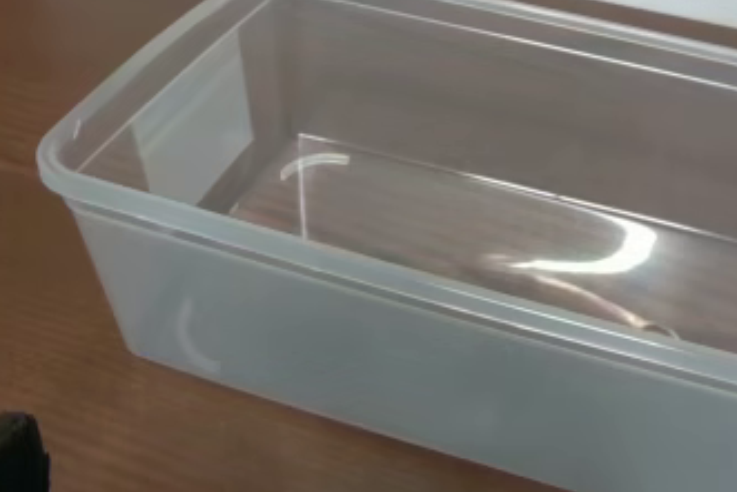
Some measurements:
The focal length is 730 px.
### how much distance between gripper fingers and the container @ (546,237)
Report lengths in mm. Roughly is fine. Return JSON.
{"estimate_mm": 274}

